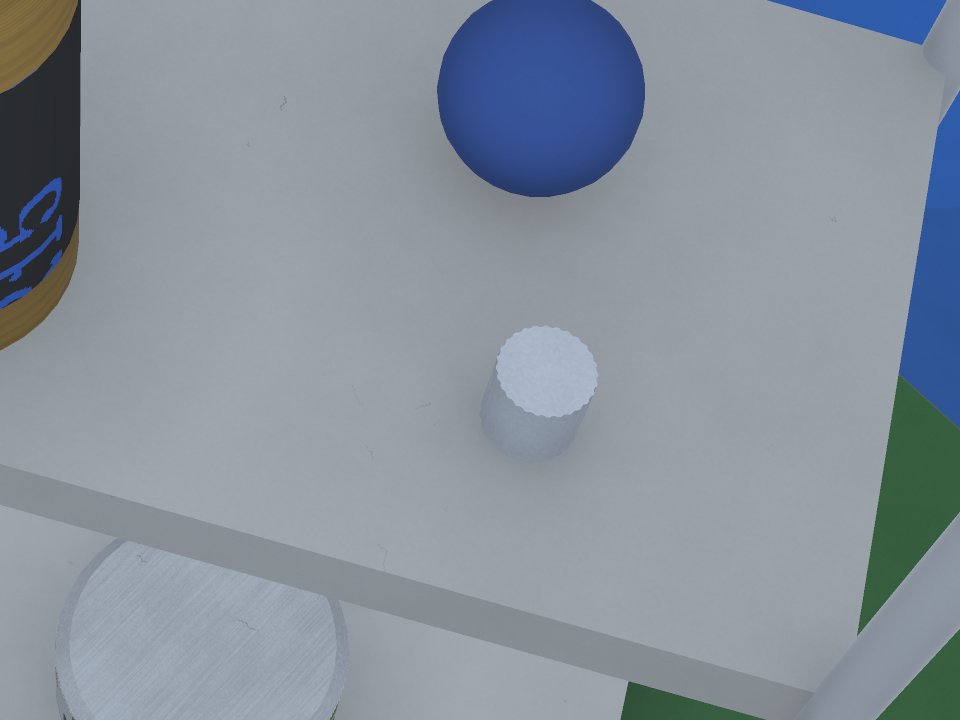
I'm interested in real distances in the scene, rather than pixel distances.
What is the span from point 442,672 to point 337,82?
0.292 metres

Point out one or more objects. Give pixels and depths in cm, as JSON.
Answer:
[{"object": "cap", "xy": [538, 394], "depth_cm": 40.5}]

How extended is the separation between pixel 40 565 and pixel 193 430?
0.990ft

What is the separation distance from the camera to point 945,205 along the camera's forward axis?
1059mm

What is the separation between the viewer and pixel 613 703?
0.706 meters

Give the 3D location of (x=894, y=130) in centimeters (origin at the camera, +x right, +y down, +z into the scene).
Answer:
(8.6, -4.7, 47.0)

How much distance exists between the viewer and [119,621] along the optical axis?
0.656 meters

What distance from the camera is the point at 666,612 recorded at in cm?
41.0

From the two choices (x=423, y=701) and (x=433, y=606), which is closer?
(x=433, y=606)

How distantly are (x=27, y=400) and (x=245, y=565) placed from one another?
5.0 centimetres

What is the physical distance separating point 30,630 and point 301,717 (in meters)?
0.095

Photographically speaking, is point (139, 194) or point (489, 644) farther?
point (489, 644)

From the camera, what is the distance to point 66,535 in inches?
27.71

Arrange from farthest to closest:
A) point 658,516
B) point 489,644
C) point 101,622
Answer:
point 489,644
point 101,622
point 658,516

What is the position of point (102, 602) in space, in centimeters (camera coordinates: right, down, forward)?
(-10.9, 7.0, 65.8)

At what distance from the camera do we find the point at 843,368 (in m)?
0.440

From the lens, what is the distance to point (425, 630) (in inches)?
27.86

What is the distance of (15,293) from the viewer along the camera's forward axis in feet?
1.311
